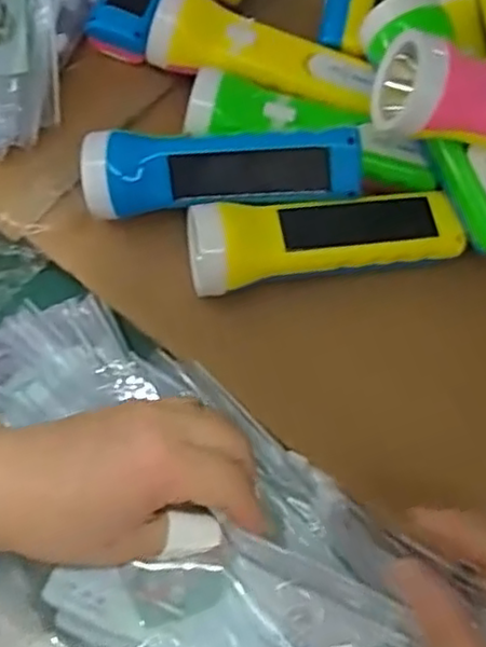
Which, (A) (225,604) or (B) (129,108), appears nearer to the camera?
(A) (225,604)

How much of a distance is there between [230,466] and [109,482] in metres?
0.061

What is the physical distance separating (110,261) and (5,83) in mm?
136

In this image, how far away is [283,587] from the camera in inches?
14.31

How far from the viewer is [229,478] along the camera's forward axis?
0.333 m

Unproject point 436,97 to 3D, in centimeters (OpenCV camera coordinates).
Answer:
(9.7, -11.4, 34.6)

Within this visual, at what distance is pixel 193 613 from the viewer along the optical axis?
0.359 metres

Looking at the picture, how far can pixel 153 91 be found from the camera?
0.469m

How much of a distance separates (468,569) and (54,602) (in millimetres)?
190

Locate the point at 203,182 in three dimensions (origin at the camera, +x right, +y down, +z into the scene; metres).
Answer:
(-0.024, -0.085, 0.412)

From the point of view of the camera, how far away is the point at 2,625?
326 mm

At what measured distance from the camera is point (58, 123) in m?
0.463

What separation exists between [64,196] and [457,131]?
24.4 cm

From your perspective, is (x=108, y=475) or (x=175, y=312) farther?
(x=175, y=312)

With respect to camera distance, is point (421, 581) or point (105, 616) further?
point (105, 616)

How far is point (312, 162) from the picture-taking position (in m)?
0.403

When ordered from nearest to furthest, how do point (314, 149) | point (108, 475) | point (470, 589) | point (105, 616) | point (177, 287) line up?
point (470, 589) → point (108, 475) → point (105, 616) → point (314, 149) → point (177, 287)

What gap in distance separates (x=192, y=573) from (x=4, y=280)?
0.217 m

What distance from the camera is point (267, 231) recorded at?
40.2 cm

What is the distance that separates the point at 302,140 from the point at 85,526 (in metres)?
0.237

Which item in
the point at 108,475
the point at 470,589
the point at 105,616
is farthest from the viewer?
the point at 105,616

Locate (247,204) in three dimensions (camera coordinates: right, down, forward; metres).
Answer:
(0.002, -0.072, 0.414)

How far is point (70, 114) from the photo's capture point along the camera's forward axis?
46.2cm
